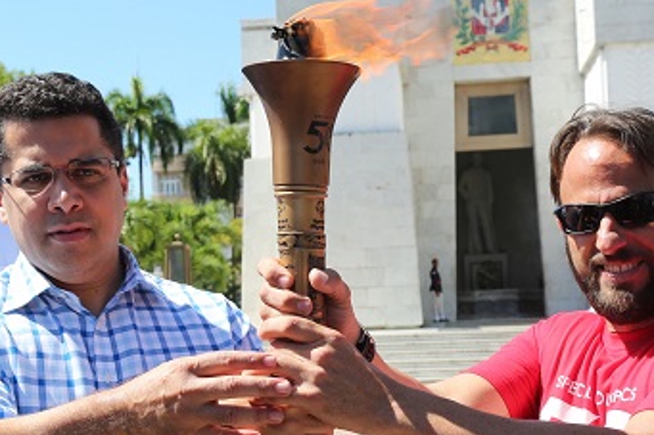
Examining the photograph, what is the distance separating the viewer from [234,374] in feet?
6.40

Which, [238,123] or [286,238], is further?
[238,123]

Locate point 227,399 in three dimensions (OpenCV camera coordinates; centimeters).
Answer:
(-18, 33, 192)

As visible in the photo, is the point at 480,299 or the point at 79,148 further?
the point at 480,299

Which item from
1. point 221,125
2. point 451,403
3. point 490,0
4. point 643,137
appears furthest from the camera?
point 221,125

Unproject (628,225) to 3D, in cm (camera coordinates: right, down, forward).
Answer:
(64, 2, 232)

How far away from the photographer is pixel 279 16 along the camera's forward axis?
23204 mm

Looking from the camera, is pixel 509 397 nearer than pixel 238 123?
Yes

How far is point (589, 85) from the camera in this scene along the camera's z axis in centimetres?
2533

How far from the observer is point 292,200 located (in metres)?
2.11

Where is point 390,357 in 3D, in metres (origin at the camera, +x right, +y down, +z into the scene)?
(1.19, 2.64, 20.20)

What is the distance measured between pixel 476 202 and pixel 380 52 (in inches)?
1096

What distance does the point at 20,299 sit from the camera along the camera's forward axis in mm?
2325

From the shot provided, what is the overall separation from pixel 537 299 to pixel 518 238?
9.12 ft

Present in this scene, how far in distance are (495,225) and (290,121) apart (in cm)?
2895

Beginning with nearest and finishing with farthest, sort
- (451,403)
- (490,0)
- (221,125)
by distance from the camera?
(451,403) < (490,0) < (221,125)

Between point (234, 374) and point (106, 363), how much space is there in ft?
1.64

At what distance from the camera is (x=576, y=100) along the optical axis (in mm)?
26488

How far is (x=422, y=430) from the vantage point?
6.25 ft

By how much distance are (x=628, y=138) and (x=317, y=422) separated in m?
0.92

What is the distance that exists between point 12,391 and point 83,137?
0.59 m

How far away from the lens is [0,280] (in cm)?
244

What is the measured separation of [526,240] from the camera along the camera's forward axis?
3022cm
